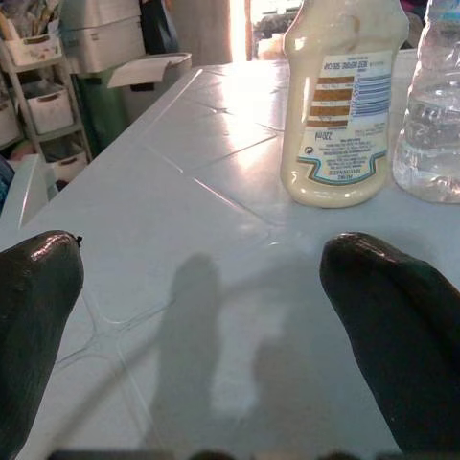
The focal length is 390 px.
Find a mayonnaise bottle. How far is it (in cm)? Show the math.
Pixel: (341, 106)
Edge pixels: (288, 101), (390, 105)
Size in pixels = sqrt((390 - 288)^2 + (105 - 101)^2) = 102 px
Real size: about 5.3 cm
Depth = focal length * real size / size in pixels = 390 * 5.3 / 102 = 20.3 cm
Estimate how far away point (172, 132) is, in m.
0.405
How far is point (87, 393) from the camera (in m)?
0.146
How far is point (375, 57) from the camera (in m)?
0.188
